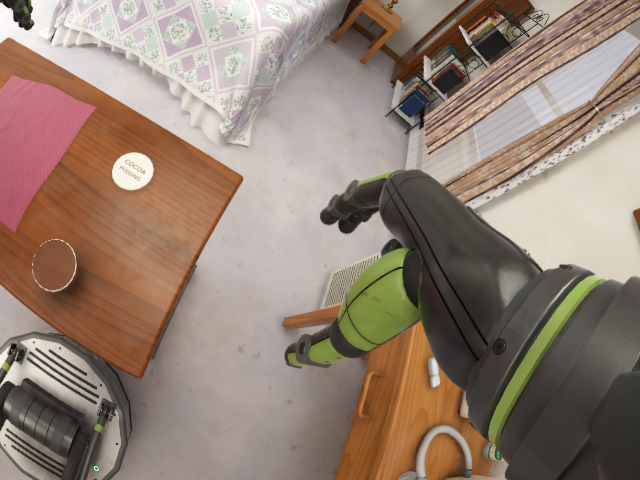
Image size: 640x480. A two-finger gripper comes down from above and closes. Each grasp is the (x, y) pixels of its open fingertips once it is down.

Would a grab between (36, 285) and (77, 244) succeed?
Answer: Yes

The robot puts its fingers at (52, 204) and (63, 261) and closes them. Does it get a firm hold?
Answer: No

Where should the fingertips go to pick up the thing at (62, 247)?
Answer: [[44, 297], [77, 244]]

